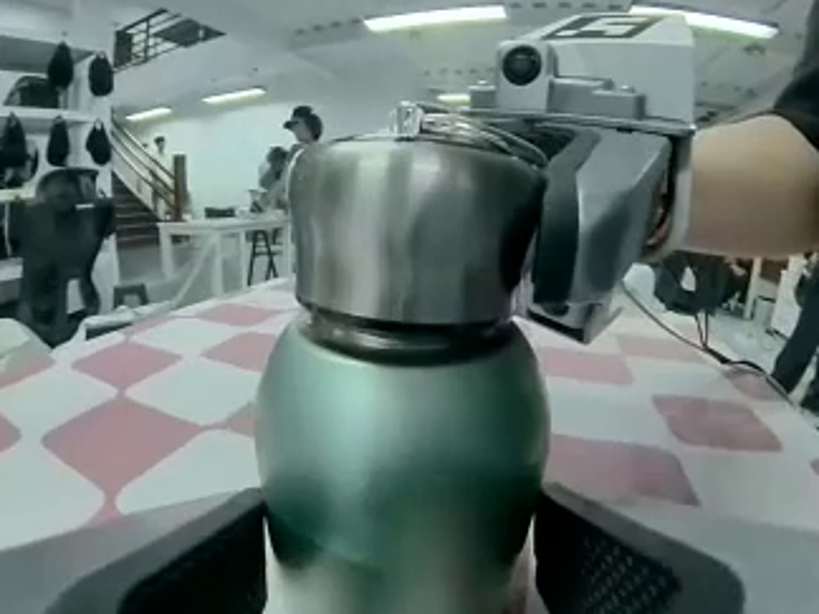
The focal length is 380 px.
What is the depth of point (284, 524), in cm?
7.2
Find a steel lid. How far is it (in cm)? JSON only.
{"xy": [418, 231], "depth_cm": 6.6}
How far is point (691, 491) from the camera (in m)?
0.152
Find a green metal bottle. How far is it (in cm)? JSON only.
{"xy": [400, 476], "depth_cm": 6.3}
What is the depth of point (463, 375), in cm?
6.5
